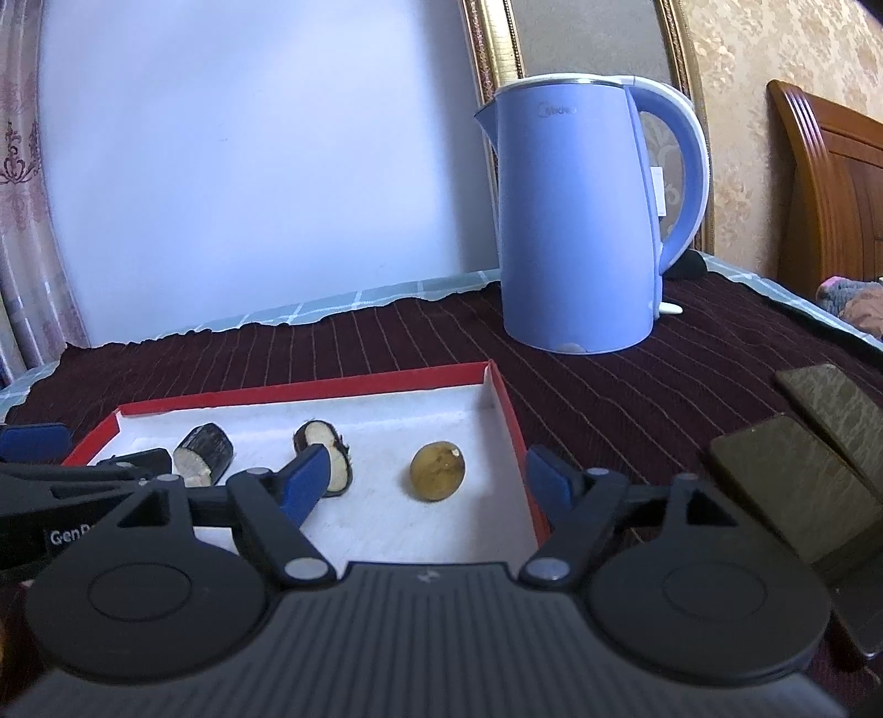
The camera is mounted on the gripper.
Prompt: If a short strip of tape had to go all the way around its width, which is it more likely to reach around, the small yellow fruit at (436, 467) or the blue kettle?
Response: the small yellow fruit

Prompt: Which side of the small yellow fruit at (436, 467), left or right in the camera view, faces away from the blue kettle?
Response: left

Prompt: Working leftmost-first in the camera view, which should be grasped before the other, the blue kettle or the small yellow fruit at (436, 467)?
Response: the small yellow fruit

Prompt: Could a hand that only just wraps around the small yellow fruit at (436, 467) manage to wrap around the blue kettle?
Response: no

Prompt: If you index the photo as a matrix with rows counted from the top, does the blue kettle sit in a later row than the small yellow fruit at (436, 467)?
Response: no

